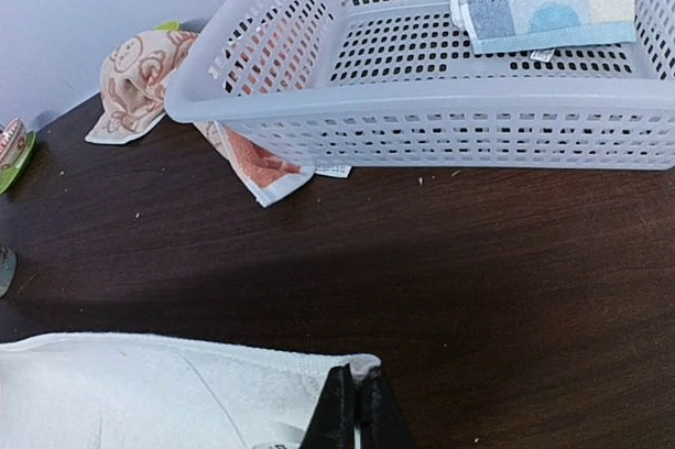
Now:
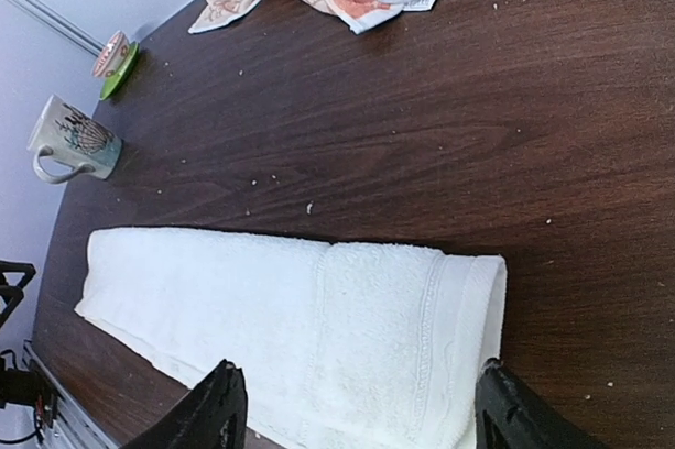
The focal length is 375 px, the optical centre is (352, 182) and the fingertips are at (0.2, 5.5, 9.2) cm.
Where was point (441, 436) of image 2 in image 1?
out of view
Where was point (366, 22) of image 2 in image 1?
[273, 193]
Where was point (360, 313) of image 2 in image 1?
out of view
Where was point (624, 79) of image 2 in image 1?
[560, 280]
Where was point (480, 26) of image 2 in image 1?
[403, 208]
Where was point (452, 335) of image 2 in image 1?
out of view
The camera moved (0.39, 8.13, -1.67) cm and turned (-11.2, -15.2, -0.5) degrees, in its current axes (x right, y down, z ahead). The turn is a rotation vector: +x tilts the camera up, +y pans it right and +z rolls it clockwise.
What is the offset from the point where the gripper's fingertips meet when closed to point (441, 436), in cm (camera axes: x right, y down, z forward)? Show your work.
Same point in image 1: out of view, so can't triangulate
Depth by eye ≈ 14.1 cm
Right of the camera ≈ 4.1 cm
Down from the camera ≈ 11.7 cm
From the fingertips = (right, down, depth) - fingertips = (4.1, 11.7, 14.1) - (0.2, 5.5, 9.2) = (3.9, 6.2, 4.9) cm
If I closed now, would that point be between the fingertips? no
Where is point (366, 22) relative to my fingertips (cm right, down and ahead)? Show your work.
Same point in image 1: (273, 193)
Lens distortion: too large to triangulate
Depth by eye ≈ 27.2 cm
Right of the camera ≈ 1.1 cm
Down from the camera ≈ -12.4 cm
From the fingertips = (right, down, depth) - fingertips = (1.1, -12.4, 27.2) - (0.2, 5.5, 9.2) = (0.9, -17.9, 18.0) cm
If I closed now, would that point be between the fingertips? no
